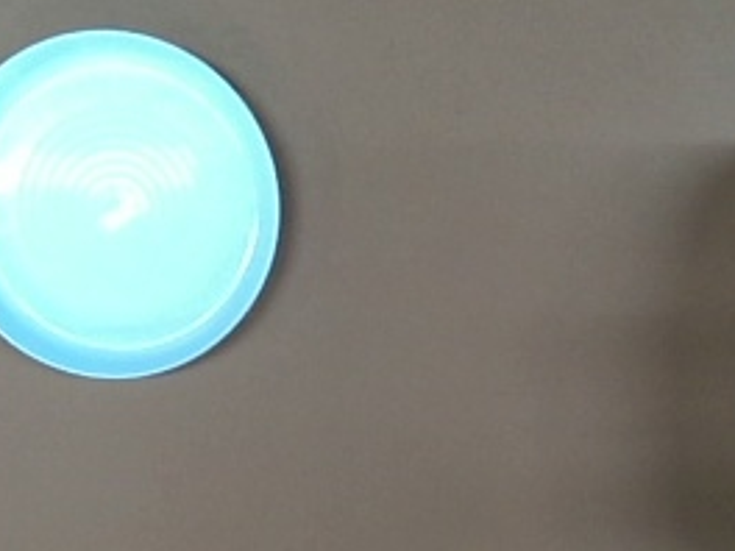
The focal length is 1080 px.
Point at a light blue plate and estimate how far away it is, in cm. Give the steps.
Location: (107, 179)
Edge pixels: (109, 32), (109, 377)
Apparent span = 377 - 32 = 345 px
Real span ≈ 18.5 cm
Distance from the camera = focal length × real span / apparent span = 1080 × 18.5 / 345 = 57.9 cm
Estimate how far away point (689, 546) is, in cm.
63.8
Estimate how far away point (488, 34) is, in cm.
58.4
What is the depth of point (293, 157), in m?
0.595
